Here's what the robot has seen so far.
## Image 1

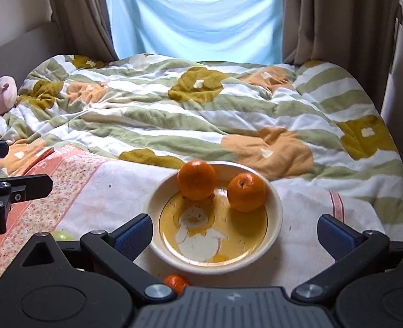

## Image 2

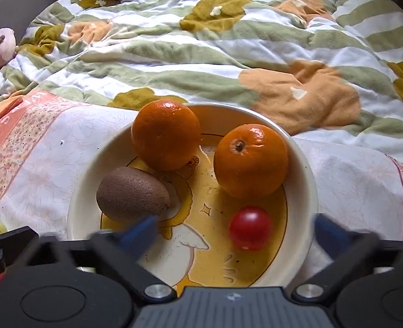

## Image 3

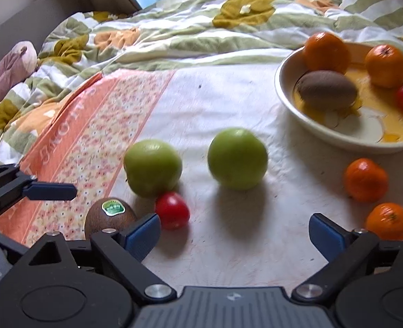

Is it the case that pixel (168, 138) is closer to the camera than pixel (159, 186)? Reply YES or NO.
NO

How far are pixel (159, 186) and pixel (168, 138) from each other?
That's roughly 9.1 centimetres.

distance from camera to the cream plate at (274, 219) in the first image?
Roughly 34.7 centimetres from the viewpoint.

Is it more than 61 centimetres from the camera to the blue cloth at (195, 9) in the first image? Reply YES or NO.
YES

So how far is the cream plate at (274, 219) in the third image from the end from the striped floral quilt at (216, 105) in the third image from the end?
Approximately 65.6 centimetres.

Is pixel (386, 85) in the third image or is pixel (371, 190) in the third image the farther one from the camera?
Farther: pixel (386, 85) in the third image

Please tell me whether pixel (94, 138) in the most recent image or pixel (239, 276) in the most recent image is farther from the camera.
Pixel (94, 138) in the most recent image is more distant.

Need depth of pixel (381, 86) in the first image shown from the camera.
Around 109.7 centimetres.

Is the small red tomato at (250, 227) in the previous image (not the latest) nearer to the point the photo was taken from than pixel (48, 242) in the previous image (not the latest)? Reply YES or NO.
NO

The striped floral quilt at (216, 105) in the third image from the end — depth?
It's 93.2 centimetres away.

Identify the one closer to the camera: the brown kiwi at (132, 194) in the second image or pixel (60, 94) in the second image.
The brown kiwi at (132, 194) in the second image.

